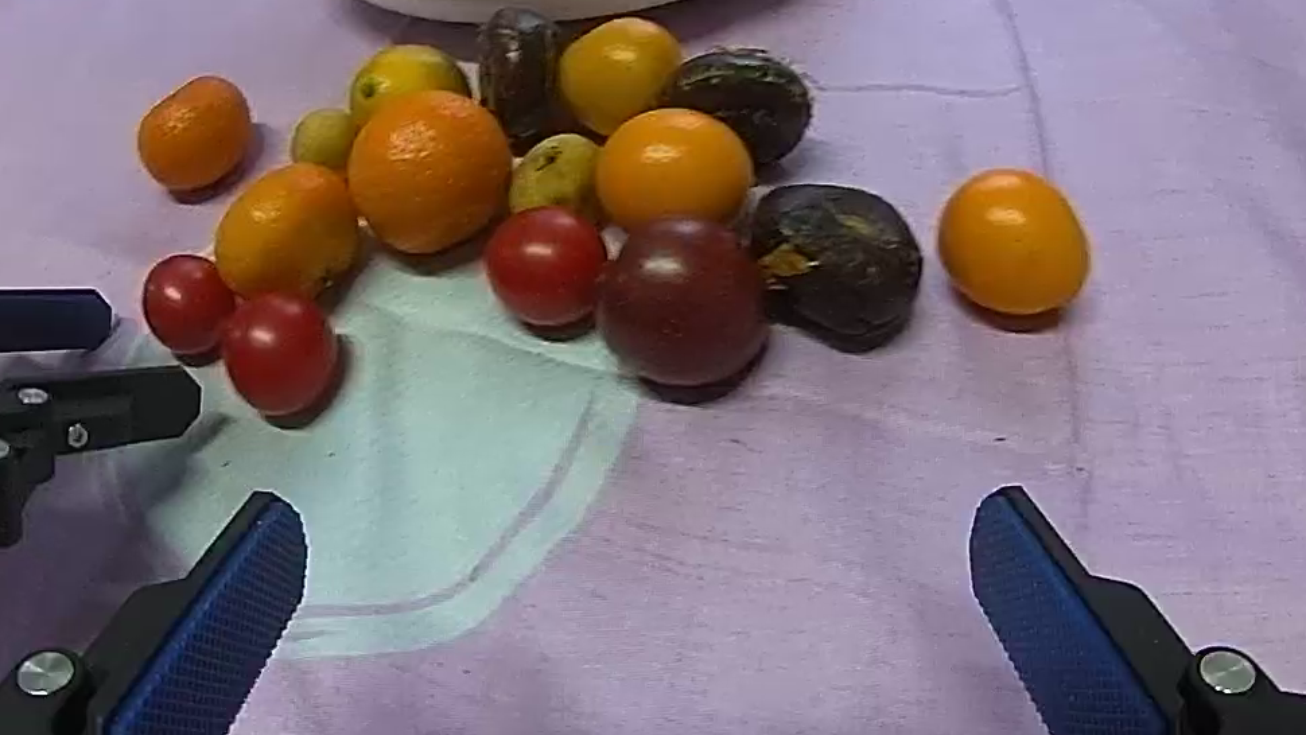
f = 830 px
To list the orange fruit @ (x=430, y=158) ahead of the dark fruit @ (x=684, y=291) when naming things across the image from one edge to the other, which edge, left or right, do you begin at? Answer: left
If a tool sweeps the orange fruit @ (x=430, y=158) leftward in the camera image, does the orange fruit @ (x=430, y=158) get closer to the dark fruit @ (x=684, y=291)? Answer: no
